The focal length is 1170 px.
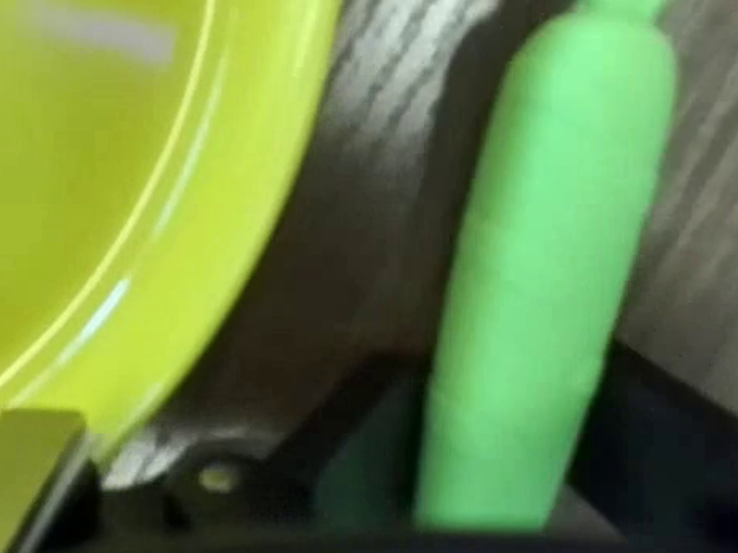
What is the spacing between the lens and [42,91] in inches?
5.67

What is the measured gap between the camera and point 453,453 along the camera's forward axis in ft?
0.483

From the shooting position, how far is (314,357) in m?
0.165

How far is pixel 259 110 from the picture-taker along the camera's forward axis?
0.143m

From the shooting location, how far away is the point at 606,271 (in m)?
0.142

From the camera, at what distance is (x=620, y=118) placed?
0.450ft

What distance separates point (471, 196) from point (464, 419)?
0.028 meters

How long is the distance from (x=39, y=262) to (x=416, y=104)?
55 mm

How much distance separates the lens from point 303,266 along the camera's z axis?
6.37 inches

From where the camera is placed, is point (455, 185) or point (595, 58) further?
point (455, 185)

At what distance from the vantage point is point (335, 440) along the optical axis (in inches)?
5.17

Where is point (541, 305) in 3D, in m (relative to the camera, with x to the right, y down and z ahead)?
(0.020, 0.003, 0.141)

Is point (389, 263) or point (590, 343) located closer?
point (590, 343)

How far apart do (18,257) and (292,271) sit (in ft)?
0.122

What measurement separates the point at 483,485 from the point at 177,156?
56mm

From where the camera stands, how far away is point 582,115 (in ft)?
0.449

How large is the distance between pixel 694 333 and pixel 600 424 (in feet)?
0.122

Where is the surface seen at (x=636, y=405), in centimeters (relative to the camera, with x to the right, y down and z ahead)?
(3.1, 1.5, 13.8)

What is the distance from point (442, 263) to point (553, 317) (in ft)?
0.091

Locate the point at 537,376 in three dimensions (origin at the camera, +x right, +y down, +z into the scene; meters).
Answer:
(0.020, 0.012, 0.143)

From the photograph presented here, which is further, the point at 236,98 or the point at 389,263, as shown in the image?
the point at 389,263
